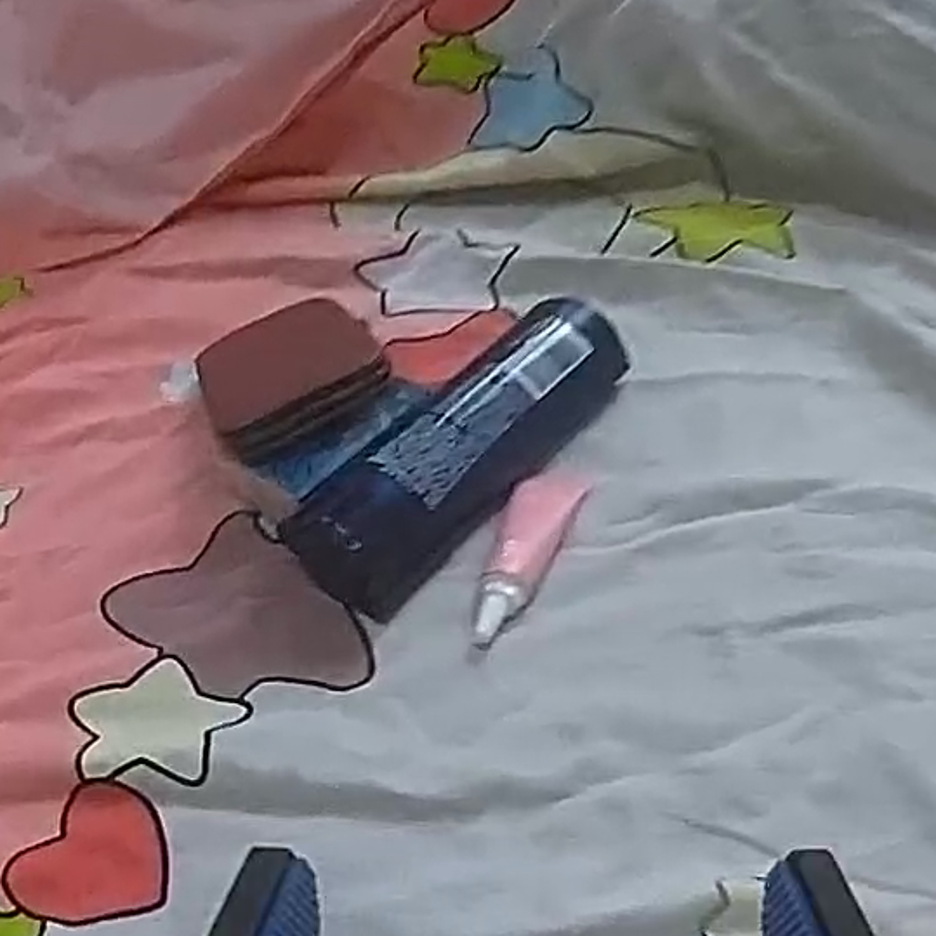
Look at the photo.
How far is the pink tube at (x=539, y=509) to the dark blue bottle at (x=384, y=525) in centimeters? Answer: 5.2
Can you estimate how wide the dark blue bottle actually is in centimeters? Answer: 3.7
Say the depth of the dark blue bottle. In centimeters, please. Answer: 30.6
